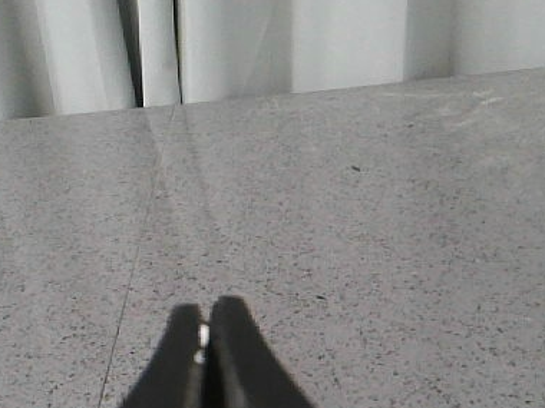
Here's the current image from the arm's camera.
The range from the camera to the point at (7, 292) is forty-seven centimetres.
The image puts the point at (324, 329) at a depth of forty-one centimetres.
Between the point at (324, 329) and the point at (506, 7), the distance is forty-seven centimetres.
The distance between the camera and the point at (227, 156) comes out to sixty-two centimetres.
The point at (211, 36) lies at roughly seventy-one centimetres from the camera.
